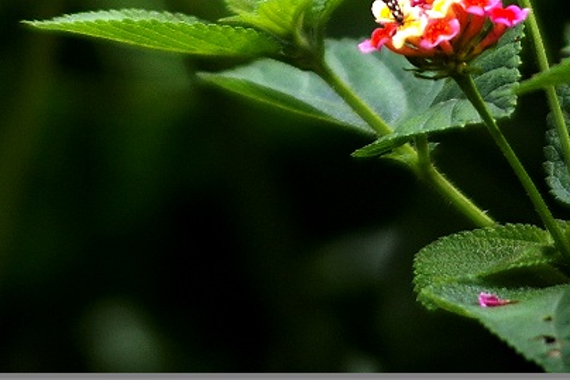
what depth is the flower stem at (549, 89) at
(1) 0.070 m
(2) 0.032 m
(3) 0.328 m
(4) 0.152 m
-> (3)
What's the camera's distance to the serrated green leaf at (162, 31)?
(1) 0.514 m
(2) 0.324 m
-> (2)
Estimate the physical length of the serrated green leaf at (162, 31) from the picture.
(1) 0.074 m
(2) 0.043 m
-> (2)
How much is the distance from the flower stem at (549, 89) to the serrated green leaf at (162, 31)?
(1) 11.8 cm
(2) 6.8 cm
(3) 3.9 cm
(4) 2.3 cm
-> (2)
